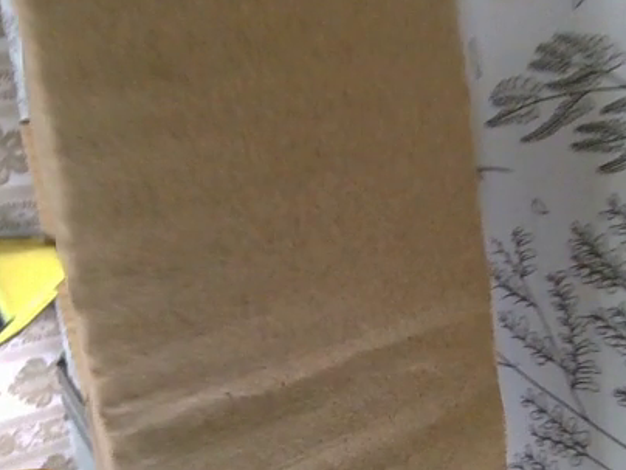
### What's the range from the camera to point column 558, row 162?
Around 120 millimeters.

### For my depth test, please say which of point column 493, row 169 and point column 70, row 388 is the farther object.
Point column 70, row 388.

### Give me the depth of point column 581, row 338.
Around 122 millimeters.

